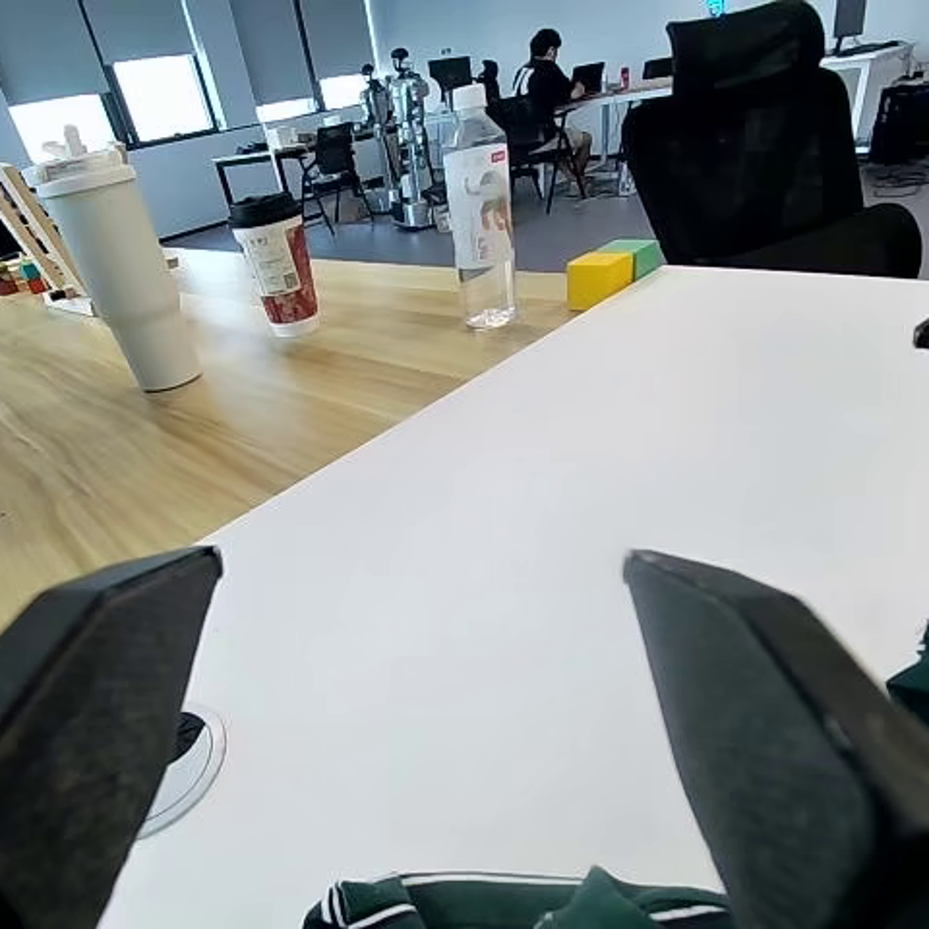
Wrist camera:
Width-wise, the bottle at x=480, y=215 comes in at 5.7cm.
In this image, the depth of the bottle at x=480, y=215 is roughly 53.5cm.
